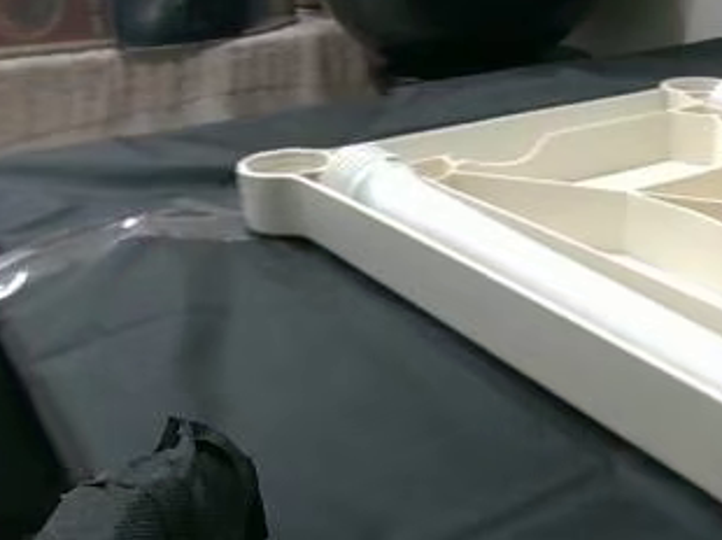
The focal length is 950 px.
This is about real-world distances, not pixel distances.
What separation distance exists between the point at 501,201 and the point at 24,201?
1.041 feet

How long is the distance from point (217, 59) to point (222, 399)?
0.928 metres

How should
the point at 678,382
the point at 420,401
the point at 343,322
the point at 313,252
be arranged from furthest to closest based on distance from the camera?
the point at 313,252 → the point at 343,322 → the point at 420,401 → the point at 678,382

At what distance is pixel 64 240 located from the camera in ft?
1.863

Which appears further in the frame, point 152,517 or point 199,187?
point 199,187

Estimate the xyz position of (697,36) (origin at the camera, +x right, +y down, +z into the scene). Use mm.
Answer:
(395, -275, 1092)

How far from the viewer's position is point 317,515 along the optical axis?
0.317 meters

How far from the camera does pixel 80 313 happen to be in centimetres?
48.0

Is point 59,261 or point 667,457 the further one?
point 59,261

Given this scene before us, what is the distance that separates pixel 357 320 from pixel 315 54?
35.85 inches

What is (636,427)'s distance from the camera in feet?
1.066

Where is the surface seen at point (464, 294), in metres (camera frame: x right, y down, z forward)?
(0.046, 0.011, 0.414)

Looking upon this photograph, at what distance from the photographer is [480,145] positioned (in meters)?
0.605

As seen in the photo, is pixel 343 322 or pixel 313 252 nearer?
pixel 343 322

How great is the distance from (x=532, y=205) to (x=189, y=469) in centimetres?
42.7

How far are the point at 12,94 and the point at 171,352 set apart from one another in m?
0.839

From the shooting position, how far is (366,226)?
1.590ft

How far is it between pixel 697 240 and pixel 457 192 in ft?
0.417

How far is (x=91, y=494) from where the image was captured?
0.085m

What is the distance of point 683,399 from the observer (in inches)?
11.93

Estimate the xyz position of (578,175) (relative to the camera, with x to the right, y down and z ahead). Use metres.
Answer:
(0.141, -0.061, 0.605)

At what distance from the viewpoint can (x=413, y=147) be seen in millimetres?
593

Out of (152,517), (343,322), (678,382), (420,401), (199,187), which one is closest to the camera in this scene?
(152,517)
